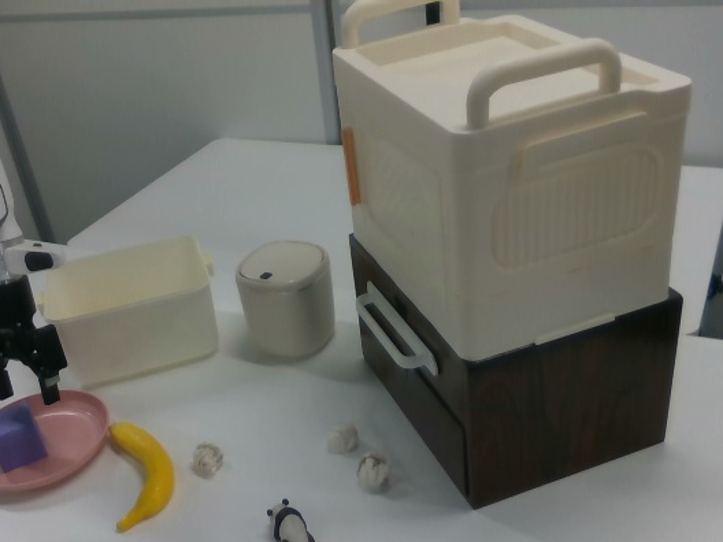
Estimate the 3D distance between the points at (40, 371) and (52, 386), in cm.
2.7
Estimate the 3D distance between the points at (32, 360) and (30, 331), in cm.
3.7
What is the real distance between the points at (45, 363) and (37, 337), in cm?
3.5
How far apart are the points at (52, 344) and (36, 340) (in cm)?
2.1
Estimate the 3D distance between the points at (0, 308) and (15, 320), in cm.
2.4
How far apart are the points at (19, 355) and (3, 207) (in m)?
0.194
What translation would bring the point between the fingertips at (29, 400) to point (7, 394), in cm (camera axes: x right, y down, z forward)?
-3.7, -0.6, 2.2
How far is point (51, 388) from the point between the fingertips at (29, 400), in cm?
6.1
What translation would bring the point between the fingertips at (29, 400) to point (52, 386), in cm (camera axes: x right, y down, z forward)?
4.3, -2.1, -3.8
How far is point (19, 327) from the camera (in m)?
1.052
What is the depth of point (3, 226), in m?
1.019
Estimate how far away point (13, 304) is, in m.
1.040
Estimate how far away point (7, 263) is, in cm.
102.1
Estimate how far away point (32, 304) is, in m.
1.068
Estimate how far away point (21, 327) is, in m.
1.052
